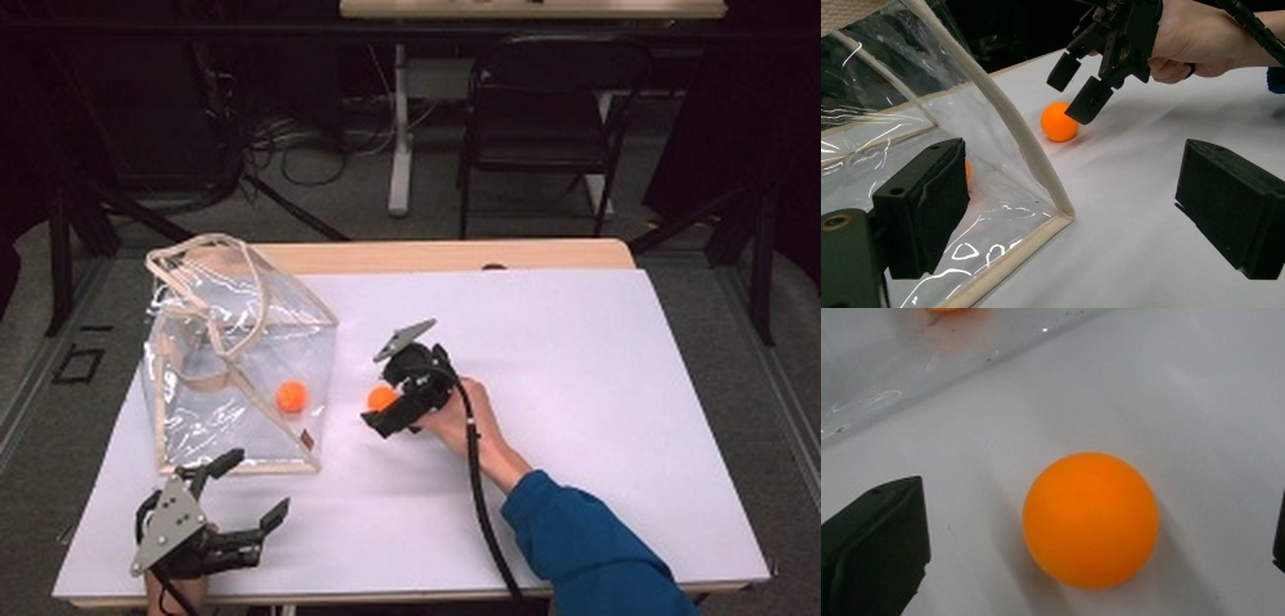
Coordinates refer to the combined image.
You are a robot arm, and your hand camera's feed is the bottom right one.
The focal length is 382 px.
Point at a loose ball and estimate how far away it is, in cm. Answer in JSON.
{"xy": [1091, 520], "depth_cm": 9.7}
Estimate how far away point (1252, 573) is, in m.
0.12
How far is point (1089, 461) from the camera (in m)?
0.11
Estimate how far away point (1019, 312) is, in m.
0.17
